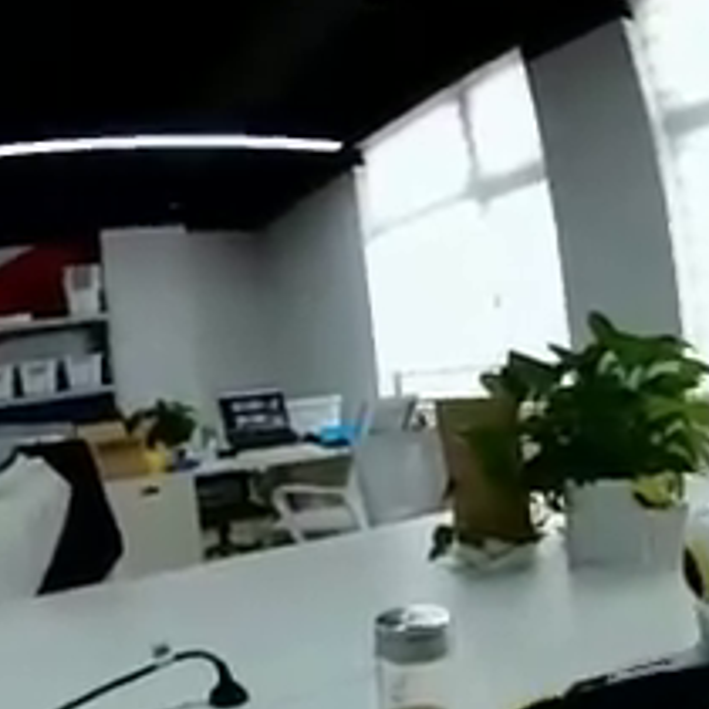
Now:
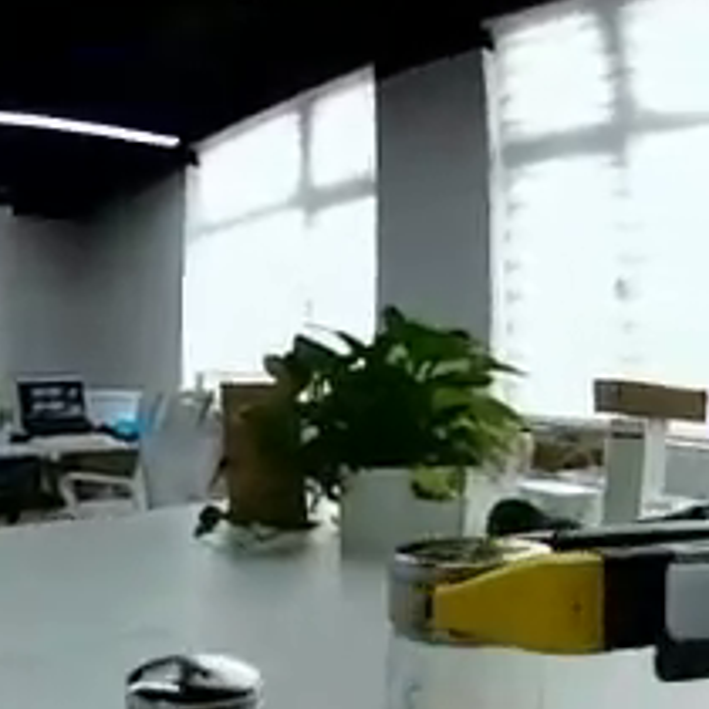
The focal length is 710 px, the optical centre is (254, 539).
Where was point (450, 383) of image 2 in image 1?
[663, 389]
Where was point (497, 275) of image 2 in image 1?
[678, 251]
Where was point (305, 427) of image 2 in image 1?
[526, 443]
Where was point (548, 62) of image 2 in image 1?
[689, 25]
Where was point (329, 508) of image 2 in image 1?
[555, 519]
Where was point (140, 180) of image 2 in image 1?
[309, 186]
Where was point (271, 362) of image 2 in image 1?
[487, 378]
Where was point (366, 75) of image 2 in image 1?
[515, 58]
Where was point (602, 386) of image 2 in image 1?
out of view
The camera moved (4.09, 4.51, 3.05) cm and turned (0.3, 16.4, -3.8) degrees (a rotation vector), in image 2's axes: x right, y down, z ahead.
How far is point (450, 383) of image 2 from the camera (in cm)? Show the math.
In image 1: (663, 389)
Lens distortion: too large to triangulate
Depth ≈ 100.4 cm
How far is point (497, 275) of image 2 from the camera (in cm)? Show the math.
In image 1: (678, 251)
Lens distortion: too large to triangulate
Depth ≈ 254.3 cm
